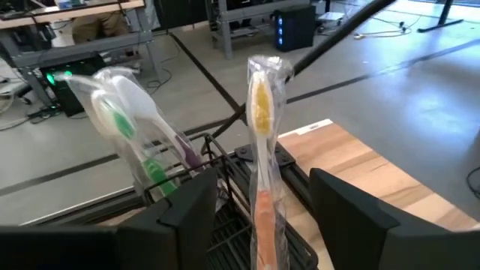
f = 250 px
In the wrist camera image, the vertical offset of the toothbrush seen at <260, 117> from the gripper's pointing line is 0.9 inches up.
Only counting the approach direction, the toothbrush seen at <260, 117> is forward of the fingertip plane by 0.6 inches.
